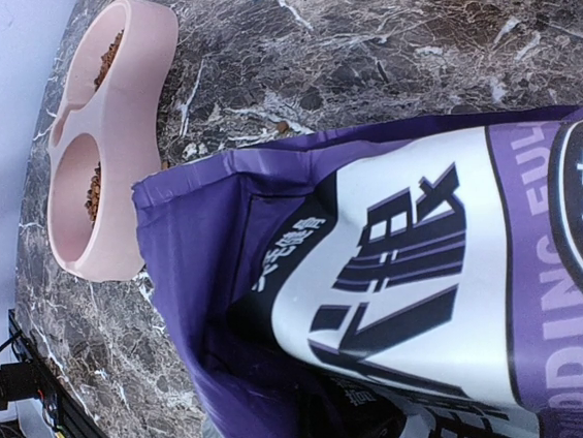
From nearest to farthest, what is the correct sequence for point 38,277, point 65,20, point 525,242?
point 525,242, point 38,277, point 65,20

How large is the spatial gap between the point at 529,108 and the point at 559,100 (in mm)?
18

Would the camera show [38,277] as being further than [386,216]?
Yes

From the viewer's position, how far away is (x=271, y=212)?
0.11m

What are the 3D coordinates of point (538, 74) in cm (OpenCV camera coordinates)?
(13.0, -7.8, 14.6)

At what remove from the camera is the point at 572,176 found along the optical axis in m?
0.05

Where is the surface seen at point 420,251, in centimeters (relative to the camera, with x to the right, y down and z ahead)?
(2.4, 0.6, 6.4)

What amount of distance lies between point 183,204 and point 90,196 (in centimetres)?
29.6

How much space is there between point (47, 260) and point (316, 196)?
48.9 centimetres

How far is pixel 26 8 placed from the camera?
1.603ft

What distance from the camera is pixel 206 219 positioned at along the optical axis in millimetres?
106

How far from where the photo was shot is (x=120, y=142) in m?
0.27

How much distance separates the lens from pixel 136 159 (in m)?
0.28

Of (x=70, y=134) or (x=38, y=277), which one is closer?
(x=70, y=134)

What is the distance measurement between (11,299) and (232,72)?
652mm

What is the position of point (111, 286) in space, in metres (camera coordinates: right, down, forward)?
(-0.182, 0.067, 0.322)

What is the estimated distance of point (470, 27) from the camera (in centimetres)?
16.7

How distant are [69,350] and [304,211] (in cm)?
43.6

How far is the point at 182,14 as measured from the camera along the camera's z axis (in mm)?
309

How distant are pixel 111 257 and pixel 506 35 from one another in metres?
0.32

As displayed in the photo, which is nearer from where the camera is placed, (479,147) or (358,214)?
(479,147)

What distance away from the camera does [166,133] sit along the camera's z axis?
0.29m

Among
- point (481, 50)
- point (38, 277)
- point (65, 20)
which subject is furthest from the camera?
point (65, 20)
